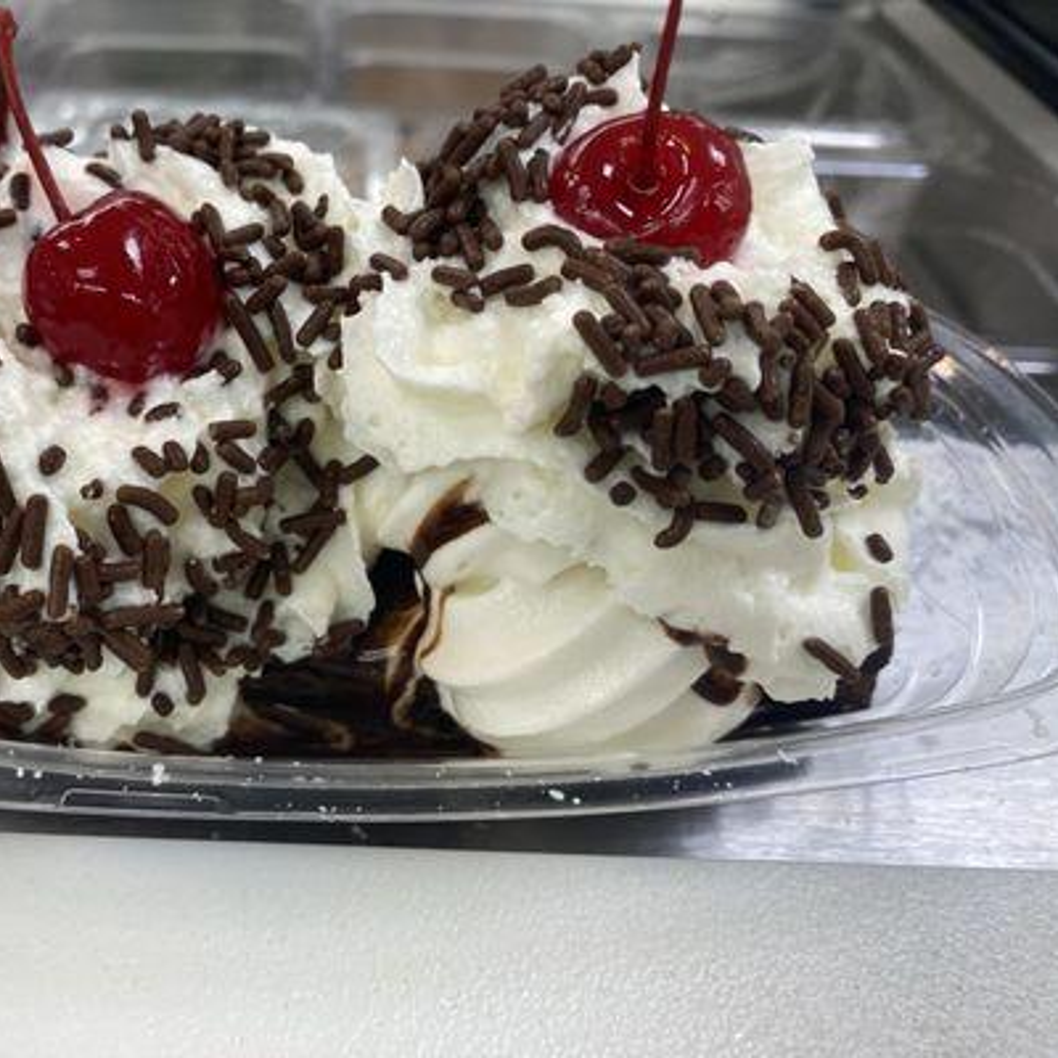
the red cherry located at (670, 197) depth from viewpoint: 20.2 centimeters.
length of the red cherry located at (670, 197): 2.2 centimeters.
